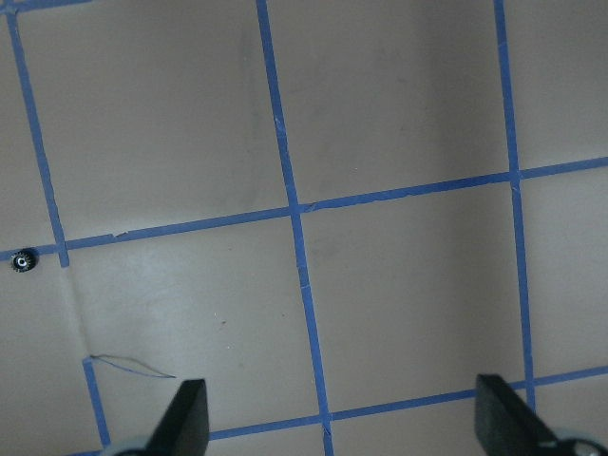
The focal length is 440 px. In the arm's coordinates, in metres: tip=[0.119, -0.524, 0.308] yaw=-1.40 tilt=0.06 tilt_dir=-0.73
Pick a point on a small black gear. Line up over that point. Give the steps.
Small black gear: at (22, 260)
Where the gripper would land: (306, 264)
Error right in the picture ≈ -0.292 m
Error up in the picture ≈ 0.013 m
Picture right, in the arm's axes = (cos(yaw), sin(yaw)) = (cos(-1.40), sin(-1.40)) = (0.170, -0.985)
Picture up, in the arm's axes = (-sin(yaw), cos(yaw)) = (0.985, 0.170)
Move = error right · picture right + error up · picture up = -0.292 · (0.170, -0.985) + 0.013 · (0.985, 0.170) = (-0.037, 0.290) m
New position = tip + move = (0.119, -0.524) + (-0.037, 0.290) = (0.082, -0.234) m
Length of the move = √((-0.037)² + 0.290²) = 0.292 m
Lined up before moving (within 0.02 m)? 0.292 ≥ 0.02, so no
